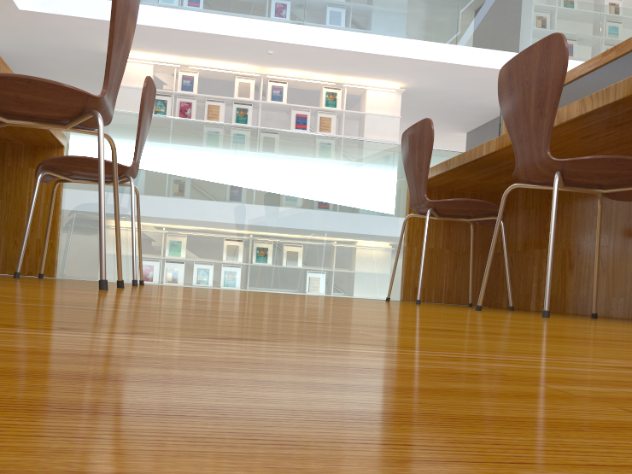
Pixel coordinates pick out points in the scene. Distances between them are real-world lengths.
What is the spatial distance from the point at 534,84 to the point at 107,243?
2105mm

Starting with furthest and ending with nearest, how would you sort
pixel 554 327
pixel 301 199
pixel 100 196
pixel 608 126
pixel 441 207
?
pixel 301 199
pixel 441 207
pixel 608 126
pixel 100 196
pixel 554 327

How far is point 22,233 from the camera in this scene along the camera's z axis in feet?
10.4

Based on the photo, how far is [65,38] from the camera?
29.5 ft

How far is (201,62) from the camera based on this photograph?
9560 millimetres

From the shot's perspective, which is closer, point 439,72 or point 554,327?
point 554,327

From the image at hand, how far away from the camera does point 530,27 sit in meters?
9.21

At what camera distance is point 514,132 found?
2.07 m

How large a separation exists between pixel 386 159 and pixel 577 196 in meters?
1.03

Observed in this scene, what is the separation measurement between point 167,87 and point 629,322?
8705 millimetres

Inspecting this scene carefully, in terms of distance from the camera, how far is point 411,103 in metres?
10.9

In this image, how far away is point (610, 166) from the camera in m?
1.84

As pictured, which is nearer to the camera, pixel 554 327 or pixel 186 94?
pixel 554 327

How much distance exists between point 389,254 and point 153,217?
1139 millimetres

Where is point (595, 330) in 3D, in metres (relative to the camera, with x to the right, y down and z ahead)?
(0.37, 0.12, 0.99)

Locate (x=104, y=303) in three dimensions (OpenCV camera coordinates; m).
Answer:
(-0.22, 0.07, 0.78)

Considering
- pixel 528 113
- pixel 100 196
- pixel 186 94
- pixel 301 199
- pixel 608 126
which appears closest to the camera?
pixel 100 196

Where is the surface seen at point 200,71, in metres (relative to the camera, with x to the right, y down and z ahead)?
(-1.46, -2.08, 9.65)

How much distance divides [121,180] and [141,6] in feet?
20.8

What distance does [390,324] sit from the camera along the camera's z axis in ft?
2.41

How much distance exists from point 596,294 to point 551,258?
20.0 inches

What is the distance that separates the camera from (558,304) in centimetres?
306

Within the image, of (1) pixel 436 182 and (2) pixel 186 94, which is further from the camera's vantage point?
(2) pixel 186 94
